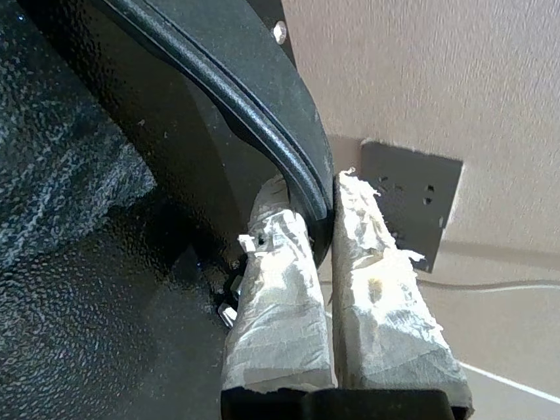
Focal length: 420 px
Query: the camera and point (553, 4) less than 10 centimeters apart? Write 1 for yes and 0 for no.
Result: 0
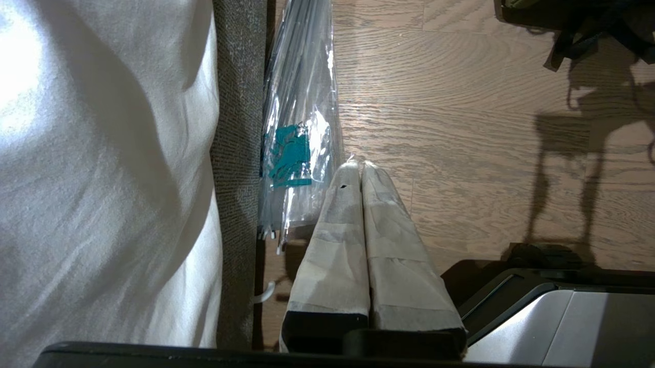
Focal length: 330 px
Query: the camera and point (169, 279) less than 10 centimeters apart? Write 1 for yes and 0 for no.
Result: 0
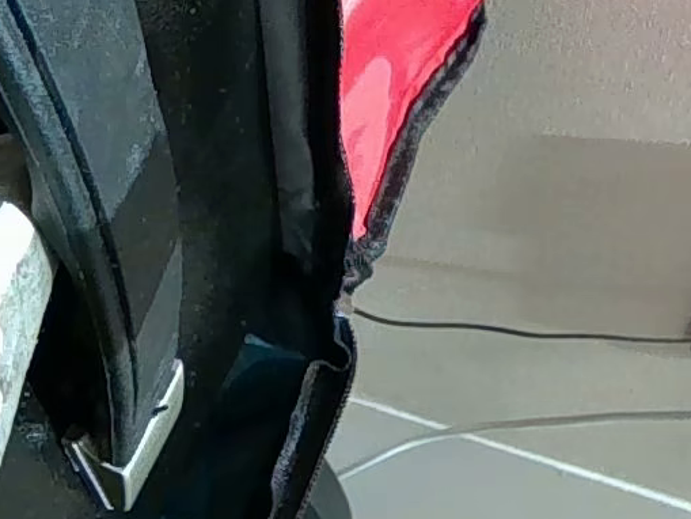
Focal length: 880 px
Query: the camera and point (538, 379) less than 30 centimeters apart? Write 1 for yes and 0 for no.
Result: 0
